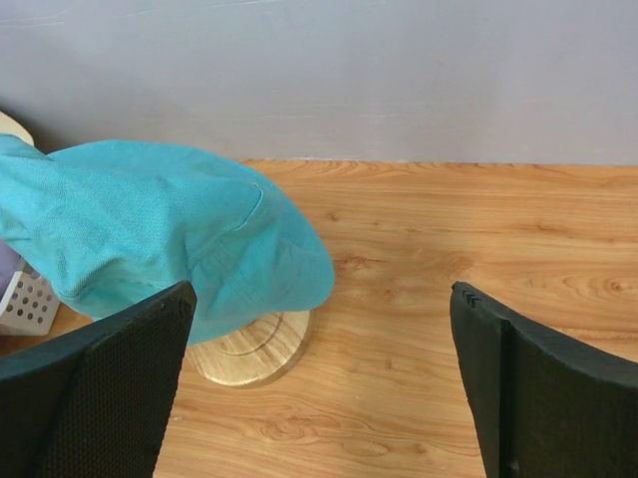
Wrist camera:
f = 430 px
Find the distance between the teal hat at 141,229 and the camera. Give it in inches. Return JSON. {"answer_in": 9.0}
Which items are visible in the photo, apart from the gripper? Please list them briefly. Teal fabric item, round wooden piece, grey perforated object, wooden surface, pale wall
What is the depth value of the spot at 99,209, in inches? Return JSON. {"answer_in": 8.9}
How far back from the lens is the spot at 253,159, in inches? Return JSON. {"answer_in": 24.6}
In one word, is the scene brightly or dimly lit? Brightly
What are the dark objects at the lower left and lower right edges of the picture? The gripper's fingers
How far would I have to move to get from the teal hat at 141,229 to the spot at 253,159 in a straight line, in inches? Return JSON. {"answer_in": 16.2}
